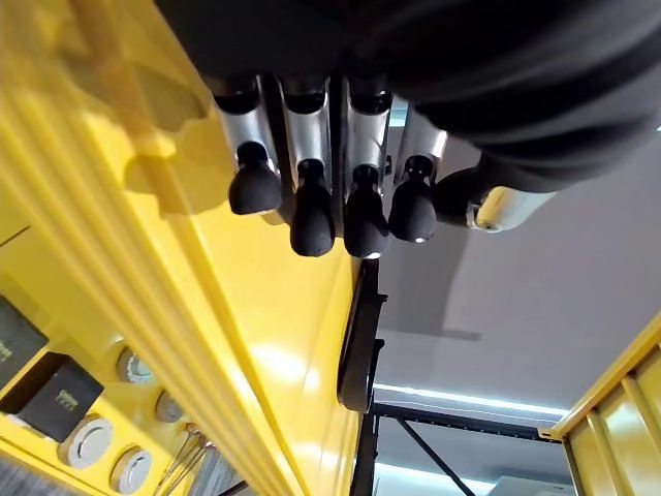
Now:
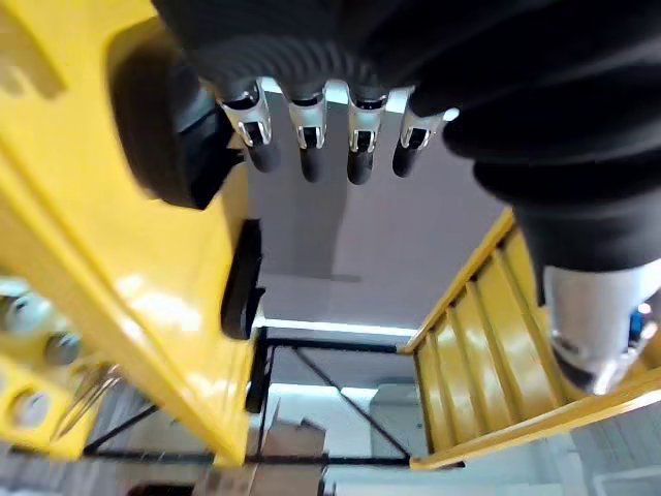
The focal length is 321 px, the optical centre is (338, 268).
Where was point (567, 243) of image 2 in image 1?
on the gripper
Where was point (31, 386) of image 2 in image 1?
[136, 445]
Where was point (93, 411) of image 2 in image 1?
[191, 477]
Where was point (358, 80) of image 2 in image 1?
on the gripper
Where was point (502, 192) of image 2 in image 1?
on the gripper
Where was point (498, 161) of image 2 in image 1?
on the gripper
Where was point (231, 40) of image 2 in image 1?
on the gripper
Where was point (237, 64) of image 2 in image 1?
on the gripper
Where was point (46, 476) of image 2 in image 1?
out of view
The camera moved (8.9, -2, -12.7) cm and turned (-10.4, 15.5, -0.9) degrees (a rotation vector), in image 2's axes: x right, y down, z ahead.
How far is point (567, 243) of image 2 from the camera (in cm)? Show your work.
In image 1: it moves with the camera, so can't triangulate
Depth by eye: about 6.6 cm
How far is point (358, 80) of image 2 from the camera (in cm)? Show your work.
In image 1: it moves with the camera, so can't triangulate
Depth by eye: about 6.7 cm
